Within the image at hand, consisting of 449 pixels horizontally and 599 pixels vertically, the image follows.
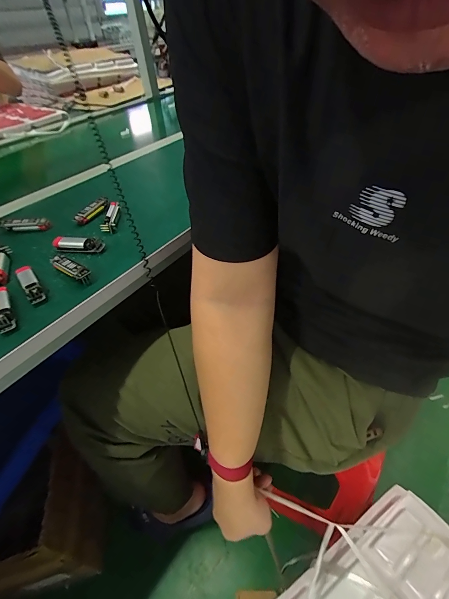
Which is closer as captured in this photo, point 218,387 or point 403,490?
point 218,387

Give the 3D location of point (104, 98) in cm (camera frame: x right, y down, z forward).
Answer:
(-46.7, -78.5, 120.3)

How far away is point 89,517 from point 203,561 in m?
0.305

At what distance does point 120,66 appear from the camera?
4.693 feet

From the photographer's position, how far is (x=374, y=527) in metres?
0.496

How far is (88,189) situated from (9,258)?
0.255m

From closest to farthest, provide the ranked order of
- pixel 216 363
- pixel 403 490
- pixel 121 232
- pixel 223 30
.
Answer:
pixel 223 30
pixel 216 363
pixel 121 232
pixel 403 490

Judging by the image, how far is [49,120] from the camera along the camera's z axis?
1006 millimetres

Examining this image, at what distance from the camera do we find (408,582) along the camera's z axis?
0.422m

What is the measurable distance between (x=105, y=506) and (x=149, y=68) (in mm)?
1397

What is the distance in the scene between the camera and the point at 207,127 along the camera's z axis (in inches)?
9.54

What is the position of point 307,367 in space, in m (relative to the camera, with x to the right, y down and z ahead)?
(0.107, 0.087, 0.394)

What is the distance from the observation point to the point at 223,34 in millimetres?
189

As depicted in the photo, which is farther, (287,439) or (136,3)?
(136,3)

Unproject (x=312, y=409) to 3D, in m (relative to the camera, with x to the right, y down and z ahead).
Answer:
(0.114, 0.142, 0.398)

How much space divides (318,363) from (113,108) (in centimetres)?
117.1

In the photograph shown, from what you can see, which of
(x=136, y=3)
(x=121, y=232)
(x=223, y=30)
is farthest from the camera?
(x=136, y=3)

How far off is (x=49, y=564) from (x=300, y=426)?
59.1 centimetres

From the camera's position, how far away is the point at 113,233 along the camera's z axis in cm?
44.3

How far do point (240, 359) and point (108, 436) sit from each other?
0.880ft

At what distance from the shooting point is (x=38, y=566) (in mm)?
592

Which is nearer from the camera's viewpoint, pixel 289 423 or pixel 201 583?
pixel 289 423

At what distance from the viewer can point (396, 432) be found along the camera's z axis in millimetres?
406
